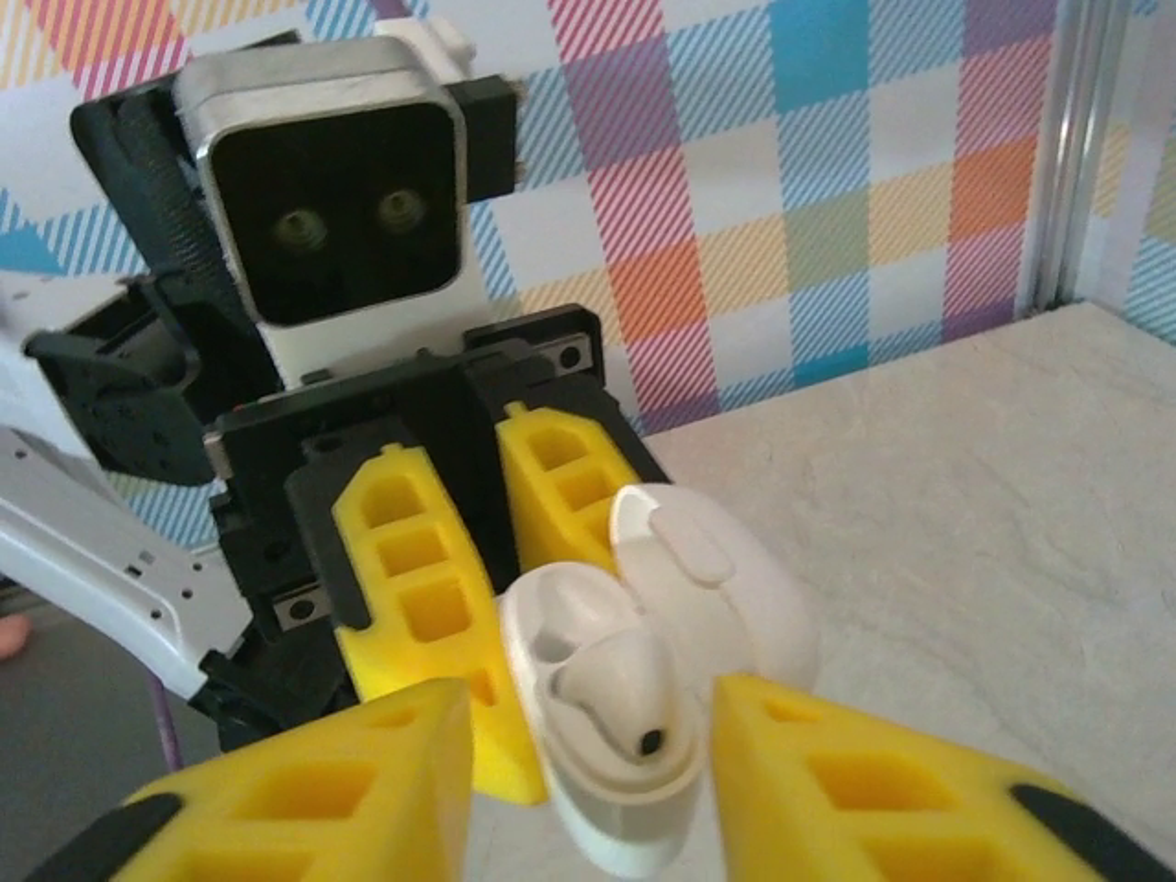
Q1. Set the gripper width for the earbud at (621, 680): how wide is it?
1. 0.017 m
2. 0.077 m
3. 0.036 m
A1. 1

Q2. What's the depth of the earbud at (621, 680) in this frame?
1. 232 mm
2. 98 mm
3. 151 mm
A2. 2

